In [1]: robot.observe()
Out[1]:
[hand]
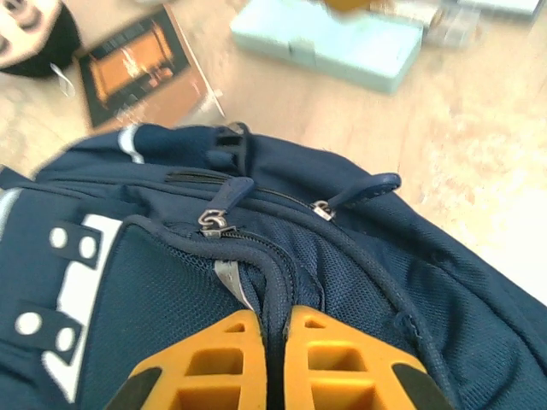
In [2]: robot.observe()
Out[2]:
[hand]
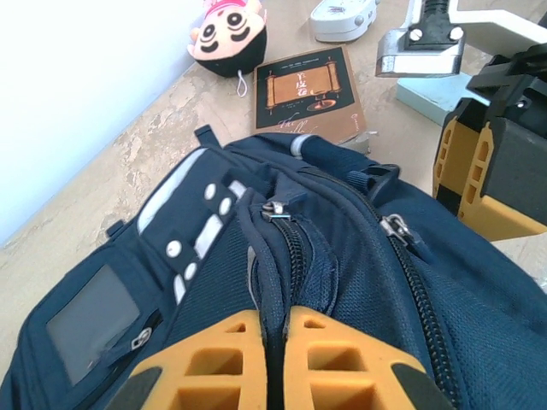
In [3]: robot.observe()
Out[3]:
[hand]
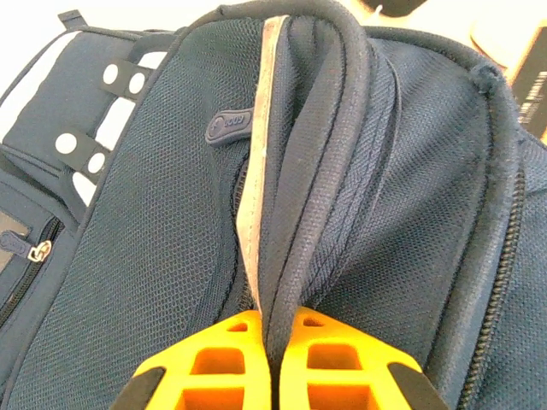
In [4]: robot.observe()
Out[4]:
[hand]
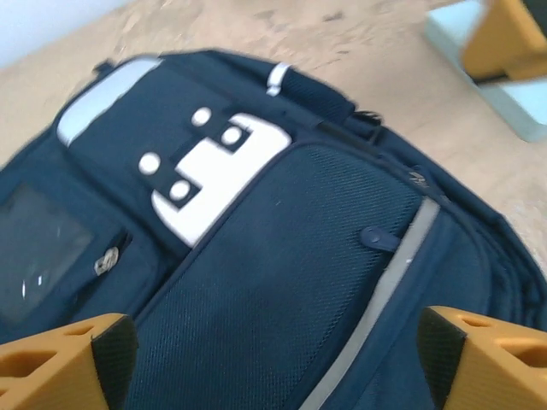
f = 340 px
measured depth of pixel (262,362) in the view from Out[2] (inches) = 2.5
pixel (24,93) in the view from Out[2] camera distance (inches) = 17.8
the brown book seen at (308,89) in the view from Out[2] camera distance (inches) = 18.7
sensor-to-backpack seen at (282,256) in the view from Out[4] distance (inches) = 8.2
